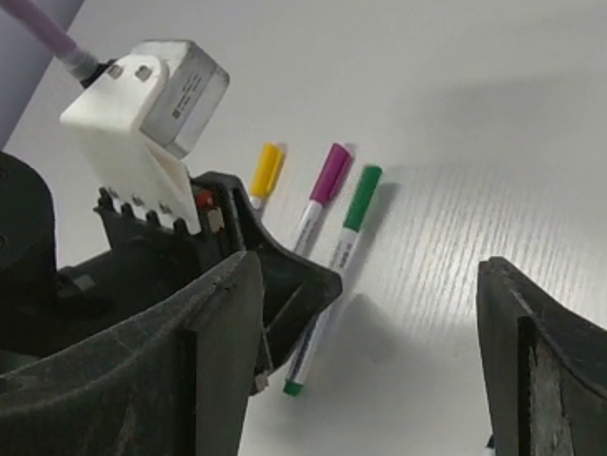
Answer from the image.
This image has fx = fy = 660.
**Question:** If the robot grabbed the green cap near (370,177) when it meant to grab the yellow-capped pen near (270,165), did it err to the right or left?
**Answer:** right

**Question:** To avoid crossing, the arm entering from the image's left edge should take which object, the green cap near (370,177) or the yellow-capped pen near (270,165)?
**Answer:** the yellow-capped pen

